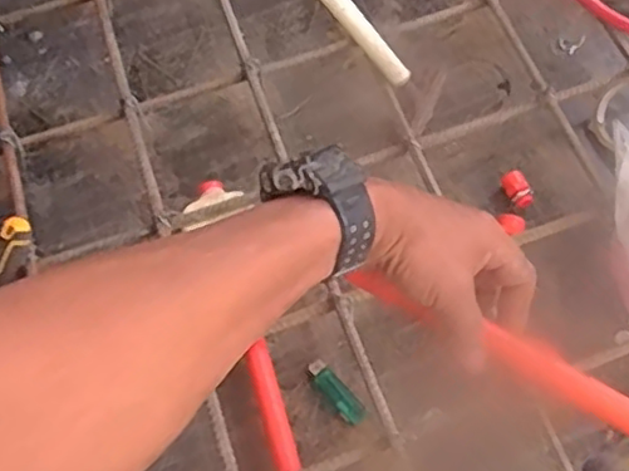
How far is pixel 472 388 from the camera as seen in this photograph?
0.78 metres

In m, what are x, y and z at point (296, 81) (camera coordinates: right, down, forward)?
(-0.021, -0.200, 0.963)

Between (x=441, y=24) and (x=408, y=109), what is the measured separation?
15.7cm

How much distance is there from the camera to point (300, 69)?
0.96 m

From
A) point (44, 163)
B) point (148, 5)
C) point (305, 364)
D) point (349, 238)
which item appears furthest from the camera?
point (148, 5)

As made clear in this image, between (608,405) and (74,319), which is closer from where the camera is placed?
(74,319)

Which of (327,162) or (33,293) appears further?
(327,162)

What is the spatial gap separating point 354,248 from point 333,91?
0.59m

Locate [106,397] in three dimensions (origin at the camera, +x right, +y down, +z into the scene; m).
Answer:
(-0.075, 0.059, 0.287)

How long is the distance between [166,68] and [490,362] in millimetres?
559

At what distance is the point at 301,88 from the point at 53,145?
30.5cm

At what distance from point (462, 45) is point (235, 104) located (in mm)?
314

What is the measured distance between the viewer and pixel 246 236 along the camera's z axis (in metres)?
0.36

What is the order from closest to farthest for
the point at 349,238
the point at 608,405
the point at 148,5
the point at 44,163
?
the point at 349,238 → the point at 608,405 → the point at 44,163 → the point at 148,5

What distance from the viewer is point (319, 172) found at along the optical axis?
394mm

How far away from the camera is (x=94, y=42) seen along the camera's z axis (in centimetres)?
101.5

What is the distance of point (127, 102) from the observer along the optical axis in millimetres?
886

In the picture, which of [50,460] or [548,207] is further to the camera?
[548,207]

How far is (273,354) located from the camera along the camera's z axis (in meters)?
0.81

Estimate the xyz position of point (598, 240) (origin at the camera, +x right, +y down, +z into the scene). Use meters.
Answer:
(0.333, 0.006, 0.841)

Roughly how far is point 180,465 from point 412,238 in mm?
463

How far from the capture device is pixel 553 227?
2.667 feet

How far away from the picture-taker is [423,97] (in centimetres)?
92.0
